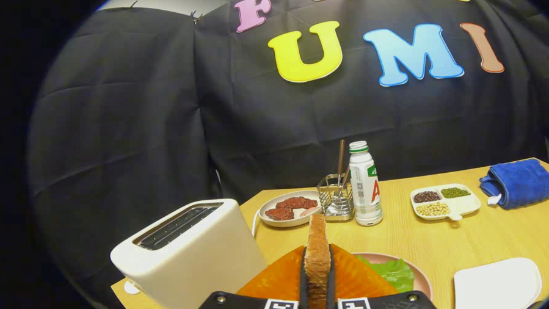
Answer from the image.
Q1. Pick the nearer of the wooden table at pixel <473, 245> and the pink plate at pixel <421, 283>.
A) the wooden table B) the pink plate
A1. B

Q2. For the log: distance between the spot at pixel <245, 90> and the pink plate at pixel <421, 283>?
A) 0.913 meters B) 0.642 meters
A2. A

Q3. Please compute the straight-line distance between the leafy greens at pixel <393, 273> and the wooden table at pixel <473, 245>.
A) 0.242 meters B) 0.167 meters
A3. B

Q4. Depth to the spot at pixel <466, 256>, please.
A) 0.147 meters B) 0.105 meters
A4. A

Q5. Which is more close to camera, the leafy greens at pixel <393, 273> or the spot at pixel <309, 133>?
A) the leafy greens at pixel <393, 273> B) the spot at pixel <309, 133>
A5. A

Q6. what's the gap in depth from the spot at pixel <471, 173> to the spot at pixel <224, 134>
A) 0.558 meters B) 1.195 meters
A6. A

